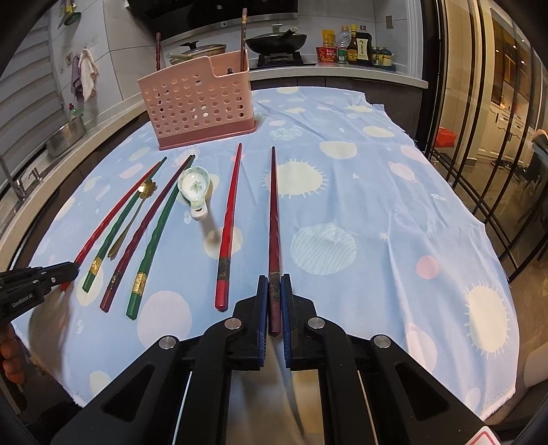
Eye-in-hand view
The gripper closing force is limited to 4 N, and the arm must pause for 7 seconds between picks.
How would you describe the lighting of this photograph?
Bright and fairly even
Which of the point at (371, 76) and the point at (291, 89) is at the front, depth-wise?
Going with the point at (291, 89).
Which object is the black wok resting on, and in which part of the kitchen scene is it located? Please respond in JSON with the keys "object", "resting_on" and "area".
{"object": "black wok", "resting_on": "stove", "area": "background"}
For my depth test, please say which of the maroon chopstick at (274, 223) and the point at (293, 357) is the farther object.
The more distant is the maroon chopstick at (274, 223).
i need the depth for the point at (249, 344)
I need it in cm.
Its depth is about 7.2 centimeters.
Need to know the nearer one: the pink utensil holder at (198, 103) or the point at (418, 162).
The point at (418, 162).
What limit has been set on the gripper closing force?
4 N
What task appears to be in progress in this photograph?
Sorting chopsticks and utensils into a holder
